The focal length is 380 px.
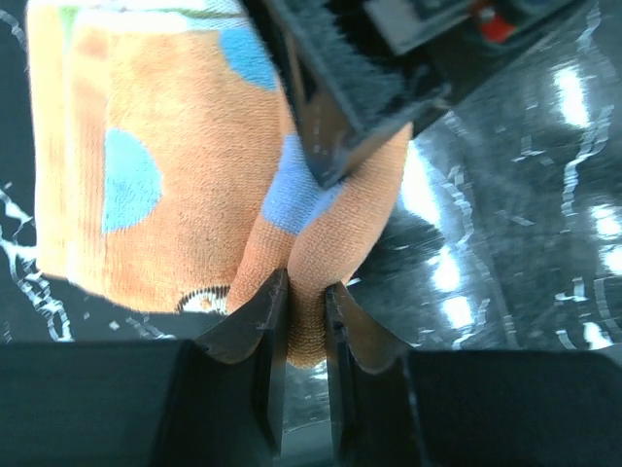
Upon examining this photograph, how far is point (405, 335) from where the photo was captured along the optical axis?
17.2cm

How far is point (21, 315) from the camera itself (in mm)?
194

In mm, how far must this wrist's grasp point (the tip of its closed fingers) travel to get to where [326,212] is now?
36

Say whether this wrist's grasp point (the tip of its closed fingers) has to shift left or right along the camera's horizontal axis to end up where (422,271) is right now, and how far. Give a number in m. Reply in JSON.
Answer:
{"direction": "right", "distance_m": 0.050}

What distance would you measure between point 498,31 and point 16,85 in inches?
7.81

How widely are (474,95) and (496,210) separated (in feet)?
0.155

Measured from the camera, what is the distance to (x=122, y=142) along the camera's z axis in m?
0.146

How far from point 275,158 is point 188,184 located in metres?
0.036

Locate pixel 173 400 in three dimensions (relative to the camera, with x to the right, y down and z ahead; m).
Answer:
(-0.014, 0.017, 0.038)

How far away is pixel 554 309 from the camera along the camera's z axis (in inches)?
6.40

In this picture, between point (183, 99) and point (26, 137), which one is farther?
point (26, 137)

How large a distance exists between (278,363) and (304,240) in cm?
4.2

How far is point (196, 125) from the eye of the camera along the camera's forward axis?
14.3cm

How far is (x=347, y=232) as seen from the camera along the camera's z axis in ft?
0.412

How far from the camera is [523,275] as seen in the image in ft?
0.528

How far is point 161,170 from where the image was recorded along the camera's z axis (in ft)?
0.483

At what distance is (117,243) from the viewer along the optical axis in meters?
0.153

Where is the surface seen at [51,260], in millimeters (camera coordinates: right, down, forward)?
(-115, 10, 166)

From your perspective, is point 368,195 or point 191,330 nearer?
point 368,195

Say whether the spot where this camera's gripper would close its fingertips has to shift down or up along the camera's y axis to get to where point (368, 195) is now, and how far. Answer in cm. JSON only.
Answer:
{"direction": "up", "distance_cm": 3.3}

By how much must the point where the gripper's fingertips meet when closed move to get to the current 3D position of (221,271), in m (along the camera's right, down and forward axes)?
(-0.035, -0.005, 0.005)

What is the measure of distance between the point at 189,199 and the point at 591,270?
0.168 m

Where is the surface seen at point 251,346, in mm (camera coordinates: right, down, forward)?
(-13, 23, 78)

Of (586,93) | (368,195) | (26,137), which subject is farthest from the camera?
(26,137)

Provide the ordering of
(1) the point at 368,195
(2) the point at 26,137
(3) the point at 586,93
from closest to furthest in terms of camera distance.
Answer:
(1) the point at 368,195 → (3) the point at 586,93 → (2) the point at 26,137

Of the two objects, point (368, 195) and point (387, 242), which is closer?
point (368, 195)

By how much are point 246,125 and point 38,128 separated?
0.287 feet
